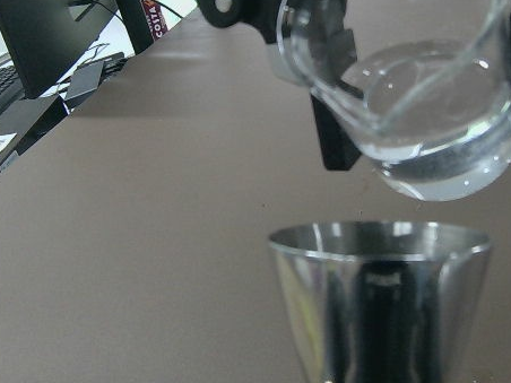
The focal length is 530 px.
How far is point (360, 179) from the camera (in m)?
0.516
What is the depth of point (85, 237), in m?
0.492
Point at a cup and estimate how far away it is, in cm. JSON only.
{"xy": [400, 45], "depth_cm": 12.8}
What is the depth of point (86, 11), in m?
0.919
